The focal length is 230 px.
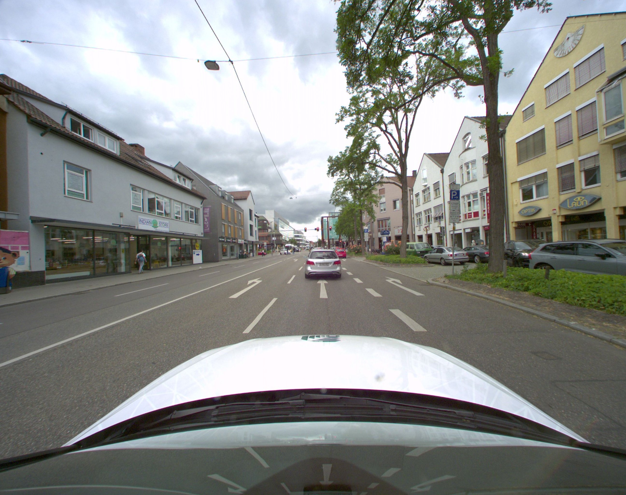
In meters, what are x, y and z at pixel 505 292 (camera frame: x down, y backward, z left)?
(1.25, -6.46, -5.19)

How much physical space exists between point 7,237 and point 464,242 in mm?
36263

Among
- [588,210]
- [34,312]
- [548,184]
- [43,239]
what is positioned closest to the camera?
[34,312]

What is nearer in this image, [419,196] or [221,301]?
[221,301]

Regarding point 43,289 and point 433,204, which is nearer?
point 43,289

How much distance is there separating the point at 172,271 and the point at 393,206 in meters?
42.2

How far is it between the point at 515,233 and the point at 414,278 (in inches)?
660

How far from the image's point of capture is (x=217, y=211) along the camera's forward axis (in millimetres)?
32198

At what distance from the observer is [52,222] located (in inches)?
447

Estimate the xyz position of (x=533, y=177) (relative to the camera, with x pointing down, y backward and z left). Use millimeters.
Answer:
(-5549, -19160, -17670)

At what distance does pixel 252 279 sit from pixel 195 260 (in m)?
18.4

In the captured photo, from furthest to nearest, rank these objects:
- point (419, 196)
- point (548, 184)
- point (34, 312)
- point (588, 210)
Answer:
point (419, 196)
point (548, 184)
point (588, 210)
point (34, 312)

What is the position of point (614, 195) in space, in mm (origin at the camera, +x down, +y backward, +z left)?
(-2979, -13958, -17702)

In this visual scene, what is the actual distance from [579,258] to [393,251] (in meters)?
13.3

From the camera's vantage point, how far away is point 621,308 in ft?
13.5

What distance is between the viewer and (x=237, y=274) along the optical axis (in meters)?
13.9

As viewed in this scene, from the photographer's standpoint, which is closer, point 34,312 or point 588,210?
point 34,312

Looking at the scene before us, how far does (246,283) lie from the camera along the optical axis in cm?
1009

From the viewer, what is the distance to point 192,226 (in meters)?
26.1

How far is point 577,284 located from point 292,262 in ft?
72.0

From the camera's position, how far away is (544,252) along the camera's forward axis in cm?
983

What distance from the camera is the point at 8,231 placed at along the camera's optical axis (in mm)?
10425

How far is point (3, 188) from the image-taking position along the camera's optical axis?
11277mm
